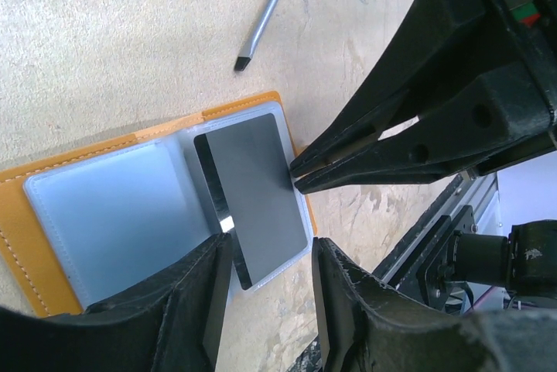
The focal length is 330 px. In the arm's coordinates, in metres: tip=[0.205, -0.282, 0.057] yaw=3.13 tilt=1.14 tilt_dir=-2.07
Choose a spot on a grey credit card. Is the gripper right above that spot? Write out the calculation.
Grey credit card: at (239, 150)
Going straight down, the gripper lands at: (211, 238)
Gap right in the picture ≈ 0.002 m
Gap up in the picture ≈ 0.046 m
Picture right, in the arm's axes = (cos(yaw), sin(yaw)) = (cos(3.13), sin(3.13)) = (-1.000, 0.012)
Picture up, in the arm's axes = (-sin(yaw), cos(yaw)) = (-0.012, -1.000)
Move = gap right × picture right + gap up × picture up = 0.002 × (-1.000, 0.012) + 0.046 × (-0.012, -1.000) = (-0.003, -0.046) m
New position = tip + move = (0.205, -0.282) + (-0.003, -0.046) = (0.202, -0.328) m
Length of the move = √((-0.003)² + (-0.046)²) = 0.046 m
Lined up (within 0.02 m)? 0.046 ≥ 0.02, so no
